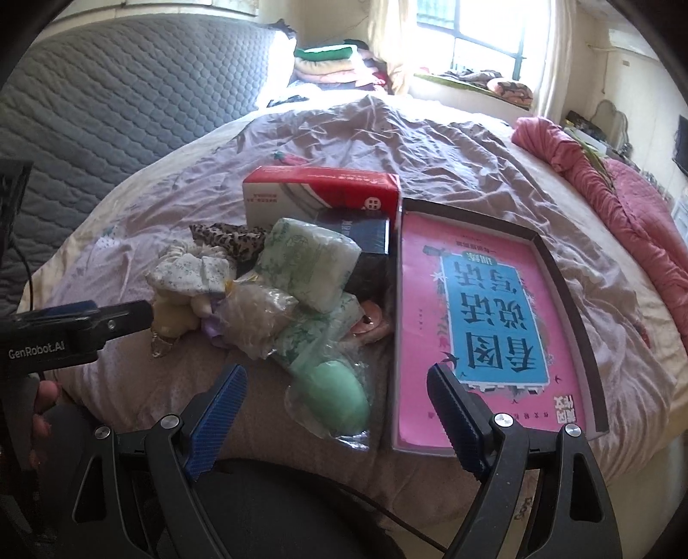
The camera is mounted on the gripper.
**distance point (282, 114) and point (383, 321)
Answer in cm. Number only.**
71.4

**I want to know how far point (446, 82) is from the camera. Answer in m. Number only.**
1.939

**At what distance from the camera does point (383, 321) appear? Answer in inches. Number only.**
8.9

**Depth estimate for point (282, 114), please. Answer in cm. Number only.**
63.3

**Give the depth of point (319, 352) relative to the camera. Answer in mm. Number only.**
179

